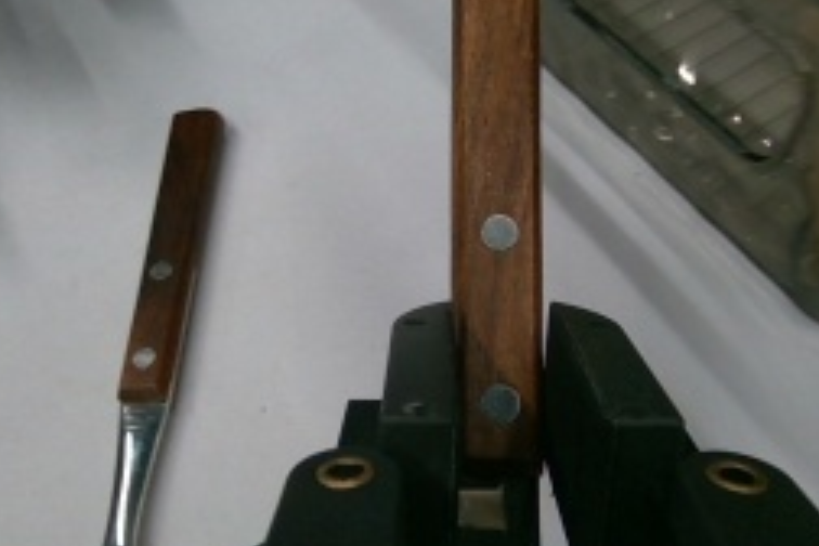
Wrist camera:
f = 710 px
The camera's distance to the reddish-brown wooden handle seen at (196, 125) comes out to 0.22 meters.
